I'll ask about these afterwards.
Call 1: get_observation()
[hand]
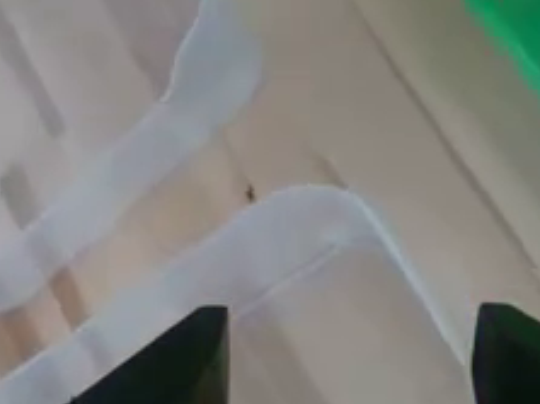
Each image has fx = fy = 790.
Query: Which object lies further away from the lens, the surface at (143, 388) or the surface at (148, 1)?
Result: The surface at (148, 1).
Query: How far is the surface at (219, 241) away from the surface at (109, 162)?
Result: 63 mm.
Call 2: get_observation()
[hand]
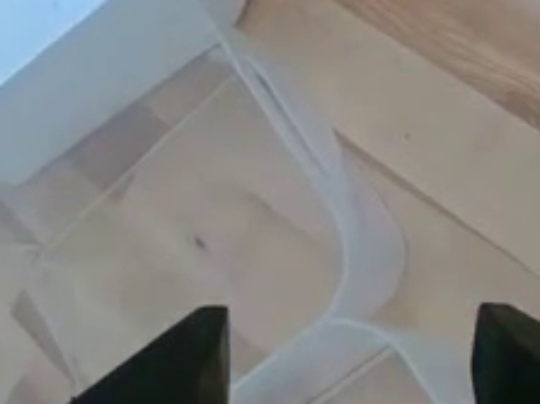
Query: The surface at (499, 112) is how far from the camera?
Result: 298 mm.
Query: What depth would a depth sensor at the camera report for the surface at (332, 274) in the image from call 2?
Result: 327 mm.
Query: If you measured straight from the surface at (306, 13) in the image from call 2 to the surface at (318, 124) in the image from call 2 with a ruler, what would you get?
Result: 49 mm.
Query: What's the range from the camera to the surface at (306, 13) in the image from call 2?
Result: 342 mm.
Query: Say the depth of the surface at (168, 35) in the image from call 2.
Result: 341 mm.
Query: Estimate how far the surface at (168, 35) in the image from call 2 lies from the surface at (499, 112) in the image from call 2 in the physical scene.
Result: 143 mm.
